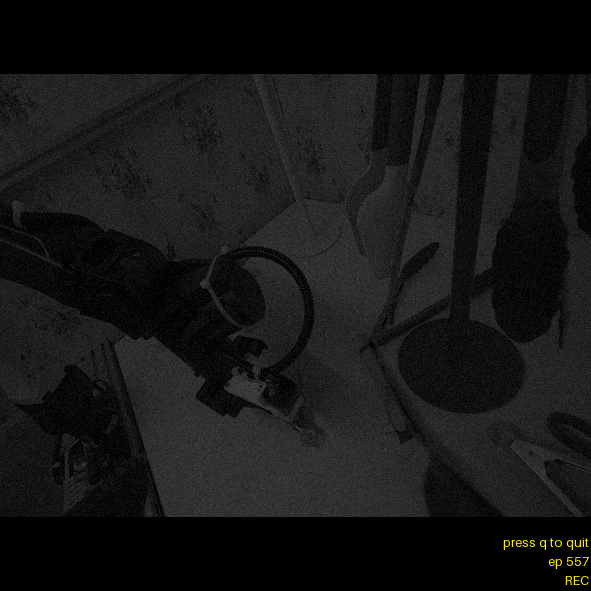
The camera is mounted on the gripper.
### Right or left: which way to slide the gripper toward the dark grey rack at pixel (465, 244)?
Right

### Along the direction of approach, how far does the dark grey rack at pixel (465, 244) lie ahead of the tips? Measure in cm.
Approximately 19.2 centimeters

